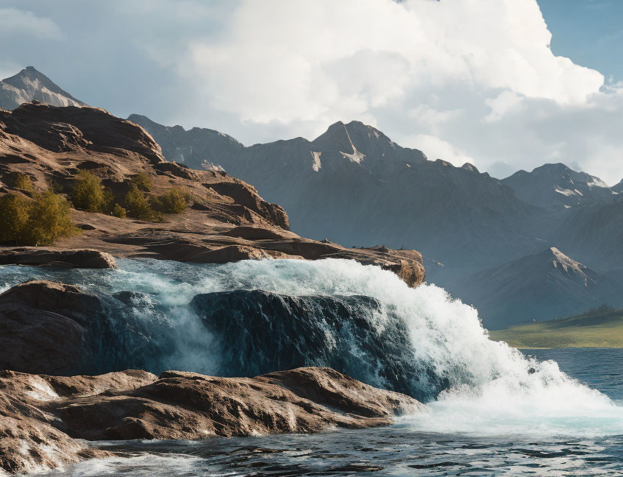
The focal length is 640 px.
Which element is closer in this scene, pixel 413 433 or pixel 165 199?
pixel 413 433

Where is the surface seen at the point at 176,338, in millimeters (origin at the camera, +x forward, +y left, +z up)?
(34576, 7163, -5355)

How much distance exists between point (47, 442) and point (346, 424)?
12502mm

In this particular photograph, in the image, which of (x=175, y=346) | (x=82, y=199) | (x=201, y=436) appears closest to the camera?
(x=201, y=436)

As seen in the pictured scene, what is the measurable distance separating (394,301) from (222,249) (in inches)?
573

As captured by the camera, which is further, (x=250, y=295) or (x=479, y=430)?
(x=250, y=295)

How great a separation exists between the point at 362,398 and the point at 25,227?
104 ft

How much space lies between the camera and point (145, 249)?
5156 cm

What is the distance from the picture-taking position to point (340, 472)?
53.0 ft

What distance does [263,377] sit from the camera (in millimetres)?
28679

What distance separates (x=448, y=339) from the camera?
137 ft

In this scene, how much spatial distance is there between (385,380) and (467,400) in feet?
16.7

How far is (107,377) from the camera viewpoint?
88.6 ft

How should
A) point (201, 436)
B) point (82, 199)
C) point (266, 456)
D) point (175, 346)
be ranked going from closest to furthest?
point (266, 456) < point (201, 436) < point (175, 346) < point (82, 199)

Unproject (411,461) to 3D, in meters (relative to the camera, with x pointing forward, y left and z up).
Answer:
(17.93, -2.81, -6.24)

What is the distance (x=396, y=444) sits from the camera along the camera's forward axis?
21092mm

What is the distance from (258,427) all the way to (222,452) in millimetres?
4675

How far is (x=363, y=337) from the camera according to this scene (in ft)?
126

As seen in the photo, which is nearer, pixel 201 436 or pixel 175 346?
pixel 201 436

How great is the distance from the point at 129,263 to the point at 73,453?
28964 mm

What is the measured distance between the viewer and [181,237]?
5503cm

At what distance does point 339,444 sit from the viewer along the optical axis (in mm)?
21103

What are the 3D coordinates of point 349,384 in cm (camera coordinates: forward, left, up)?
(3045, -183, -694)
